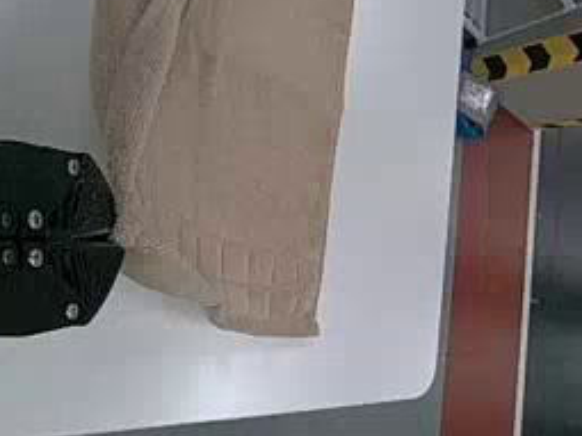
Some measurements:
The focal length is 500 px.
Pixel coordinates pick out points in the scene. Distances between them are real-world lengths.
Distance from the spot at [110, 393] to the spot at [544, 28]? Use a full sentence.
Answer: Measured point to point, the spot at [544, 28] and the spot at [110, 393] are 2.401 m apart.
Give me the depth of the spot at [544, 28]. Use a full sentence.
Answer: The spot at [544, 28] has a depth from the camera of 2.168 m.
Which object, the spot at [409, 110] or the spot at [110, 393], has more distance to the camera? Use a full sentence.
Answer: Comparing how far the spot at [409, 110] and the spot at [110, 393] are from the camera, the farther is the spot at [409, 110].
What's the distance to the spot at [576, 343] from the camera position? Use a full sentence.
Answer: Along the camera's viewing axis, the spot at [576, 343] is 3.479 m out.
Give me the depth of the spot at [42, 7]. Use a full sentence.
Answer: From the lens, the spot at [42, 7] is about 0.300 m away.
am i right that the spot at [345, 110] is further from camera than the spot at [521, 94]
Answer: No.
how far between the spot at [576, 343] and the spot at [345, 110]
Use a full sentence.
Answer: The estimated distance from the spot at [345, 110] to the spot at [576, 343] is 3.713 m.
